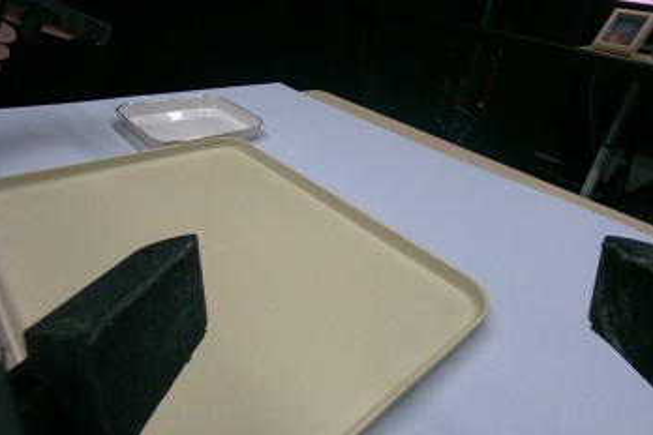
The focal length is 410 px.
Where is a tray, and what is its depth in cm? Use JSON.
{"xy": [192, 117], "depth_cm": 58.3}
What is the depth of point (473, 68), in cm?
198.1
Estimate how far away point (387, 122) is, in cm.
70.8
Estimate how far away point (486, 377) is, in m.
0.257
